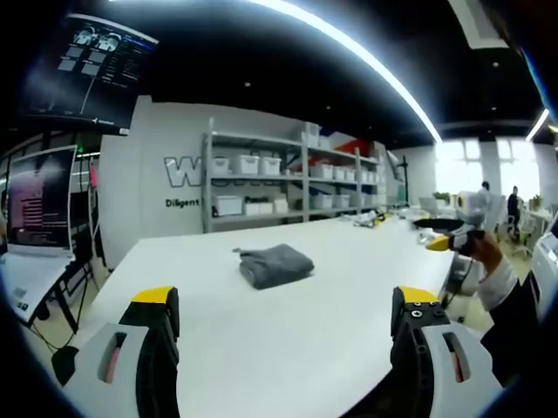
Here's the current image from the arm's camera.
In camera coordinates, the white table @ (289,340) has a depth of 0.3 metres.
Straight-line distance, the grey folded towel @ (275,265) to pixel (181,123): 2.9 metres.
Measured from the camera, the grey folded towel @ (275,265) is 0.5 metres away.
